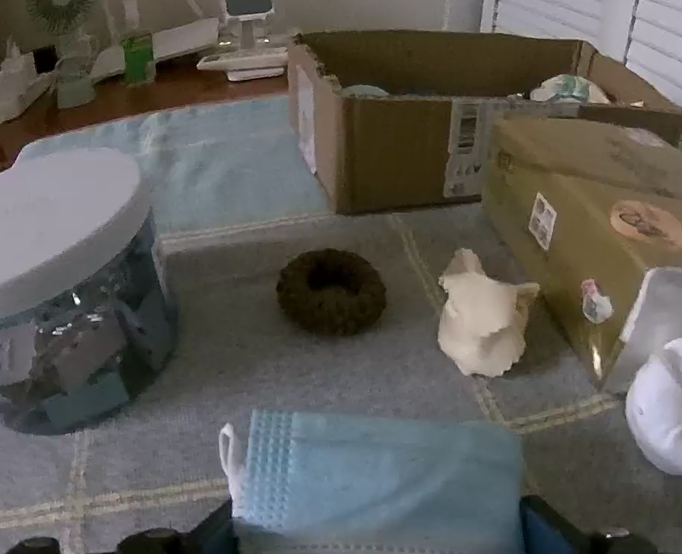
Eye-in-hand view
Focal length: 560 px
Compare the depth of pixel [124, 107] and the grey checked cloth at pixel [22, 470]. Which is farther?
Pixel [124, 107] lies farther out.
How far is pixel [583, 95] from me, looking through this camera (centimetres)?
I'd estimate 35.1 centimeters.
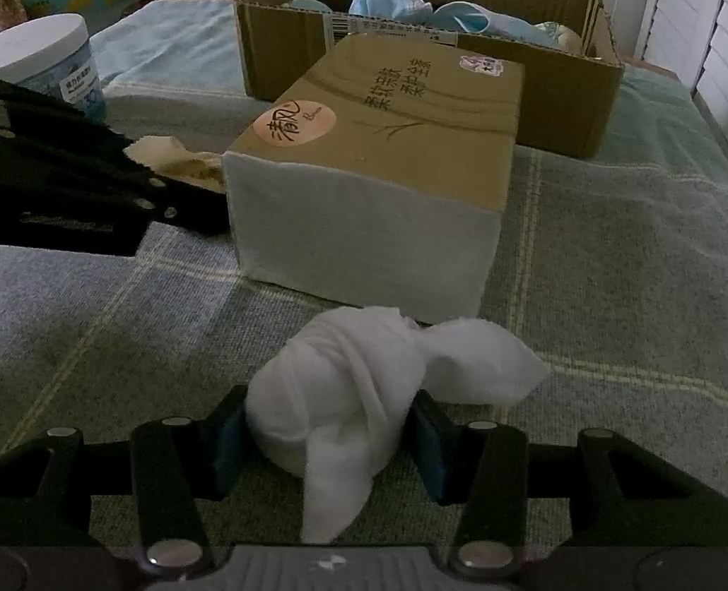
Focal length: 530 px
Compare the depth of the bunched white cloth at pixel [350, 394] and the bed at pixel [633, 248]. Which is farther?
The bed lies farther out.
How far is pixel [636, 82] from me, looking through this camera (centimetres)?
I'd estimate 37.1 centimeters.
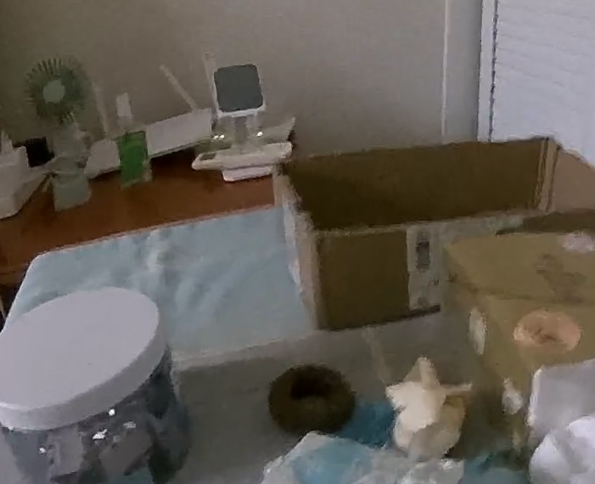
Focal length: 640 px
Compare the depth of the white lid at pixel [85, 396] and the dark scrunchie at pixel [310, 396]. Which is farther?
The dark scrunchie lies farther out.
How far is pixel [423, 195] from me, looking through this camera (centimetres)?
I'd estimate 50.1 centimeters.
